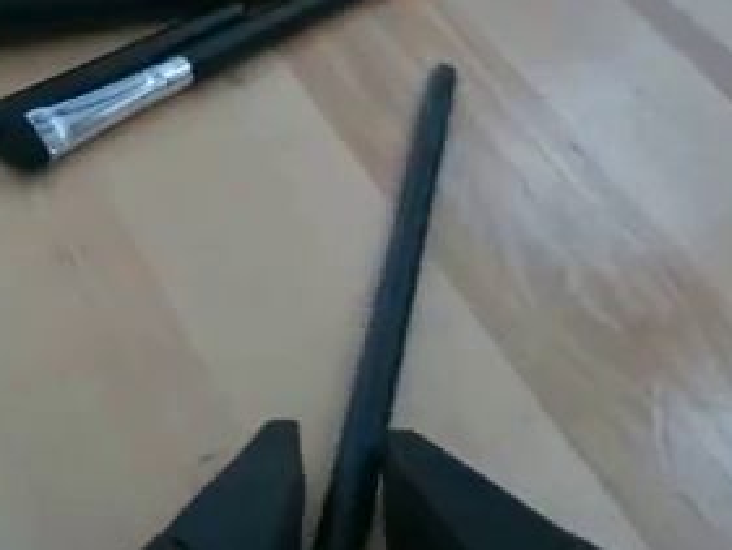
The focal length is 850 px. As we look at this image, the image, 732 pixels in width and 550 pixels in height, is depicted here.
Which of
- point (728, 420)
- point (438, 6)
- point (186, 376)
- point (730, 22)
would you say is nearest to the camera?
point (186, 376)

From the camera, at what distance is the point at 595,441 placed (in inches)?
4.41

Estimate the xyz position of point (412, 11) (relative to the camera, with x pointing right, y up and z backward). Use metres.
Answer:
(0.008, 0.046, -0.153)

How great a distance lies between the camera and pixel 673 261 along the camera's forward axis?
0.136m

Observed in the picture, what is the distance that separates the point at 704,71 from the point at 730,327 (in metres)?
0.058

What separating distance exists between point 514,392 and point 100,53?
79mm

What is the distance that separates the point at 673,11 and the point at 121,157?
0.386ft

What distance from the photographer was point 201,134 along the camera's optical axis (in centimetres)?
12.3

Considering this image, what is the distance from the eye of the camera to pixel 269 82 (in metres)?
0.134

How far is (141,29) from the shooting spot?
13.3 centimetres

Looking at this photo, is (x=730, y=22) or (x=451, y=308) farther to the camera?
(x=730, y=22)

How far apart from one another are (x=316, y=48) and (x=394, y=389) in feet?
0.206

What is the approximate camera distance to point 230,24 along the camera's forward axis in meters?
0.136

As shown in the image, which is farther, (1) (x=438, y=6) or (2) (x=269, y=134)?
(1) (x=438, y=6)

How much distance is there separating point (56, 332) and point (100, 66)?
0.144 feet

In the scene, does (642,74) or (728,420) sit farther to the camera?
(642,74)

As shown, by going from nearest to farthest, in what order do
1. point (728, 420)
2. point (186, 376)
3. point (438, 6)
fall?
point (186, 376)
point (728, 420)
point (438, 6)

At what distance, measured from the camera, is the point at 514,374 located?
0.114 metres

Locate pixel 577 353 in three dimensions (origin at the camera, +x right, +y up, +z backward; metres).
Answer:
(0.028, -0.011, -0.119)

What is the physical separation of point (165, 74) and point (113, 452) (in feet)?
0.195

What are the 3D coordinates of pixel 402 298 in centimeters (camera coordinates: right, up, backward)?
(0.4, -0.3, -11.3)

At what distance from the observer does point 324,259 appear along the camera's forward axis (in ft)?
0.380

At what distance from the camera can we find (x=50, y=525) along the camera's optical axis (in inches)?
3.35
